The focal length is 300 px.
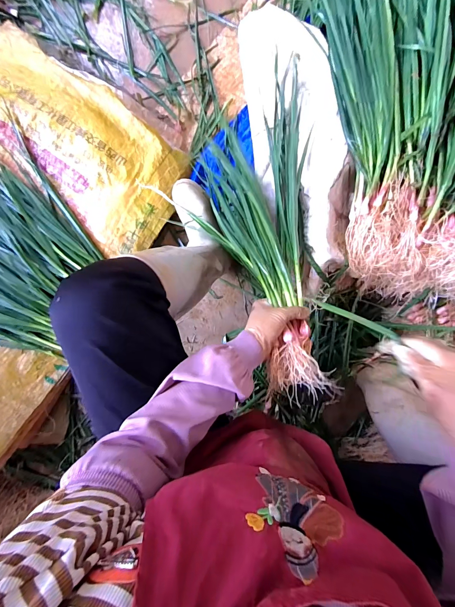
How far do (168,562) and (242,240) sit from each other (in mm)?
459

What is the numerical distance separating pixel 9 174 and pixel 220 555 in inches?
33.22

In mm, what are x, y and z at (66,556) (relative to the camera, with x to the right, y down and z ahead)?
(-96, 150, 175)

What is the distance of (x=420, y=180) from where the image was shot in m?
0.498

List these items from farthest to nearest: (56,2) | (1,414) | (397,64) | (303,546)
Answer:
(56,2), (1,414), (397,64), (303,546)

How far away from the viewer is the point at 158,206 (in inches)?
27.37

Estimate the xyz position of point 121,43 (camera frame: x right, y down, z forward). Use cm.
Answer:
(-27.9, -68.3, 77.6)

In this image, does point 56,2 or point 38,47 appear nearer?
point 38,47

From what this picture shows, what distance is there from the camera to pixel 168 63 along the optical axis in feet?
2.503

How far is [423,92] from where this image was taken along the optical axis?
0.489m

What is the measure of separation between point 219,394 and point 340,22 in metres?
0.677

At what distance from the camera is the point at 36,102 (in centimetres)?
66.4

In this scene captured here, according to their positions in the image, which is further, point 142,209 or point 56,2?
point 56,2

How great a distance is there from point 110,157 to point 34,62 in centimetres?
27.7

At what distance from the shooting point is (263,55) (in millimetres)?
577

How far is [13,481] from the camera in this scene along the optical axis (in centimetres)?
72.1

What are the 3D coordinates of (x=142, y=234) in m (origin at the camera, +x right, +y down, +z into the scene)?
(-0.200, -0.162, 0.694)

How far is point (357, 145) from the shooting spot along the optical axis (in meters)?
0.522

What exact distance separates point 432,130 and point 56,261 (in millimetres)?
770

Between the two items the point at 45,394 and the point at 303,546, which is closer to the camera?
the point at 303,546

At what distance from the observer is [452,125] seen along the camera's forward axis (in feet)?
1.586

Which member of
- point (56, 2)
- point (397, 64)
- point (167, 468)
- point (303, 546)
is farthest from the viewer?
point (56, 2)

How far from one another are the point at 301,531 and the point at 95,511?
0.514 feet
